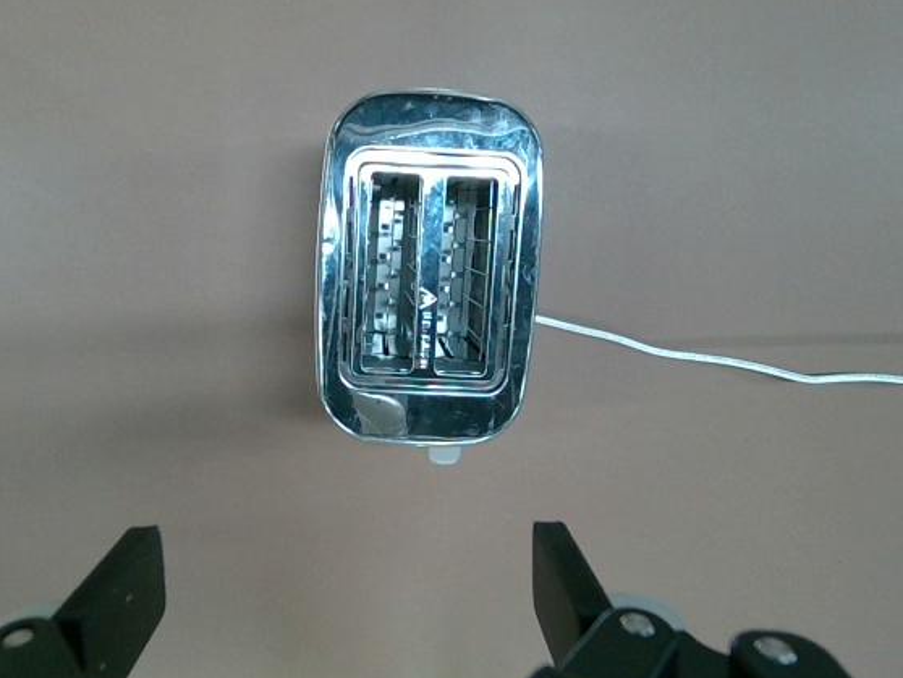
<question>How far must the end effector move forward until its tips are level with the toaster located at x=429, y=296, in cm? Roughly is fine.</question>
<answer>29 cm.</answer>
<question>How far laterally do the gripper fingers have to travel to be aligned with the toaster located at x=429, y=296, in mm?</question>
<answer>Right by 42 mm.</answer>
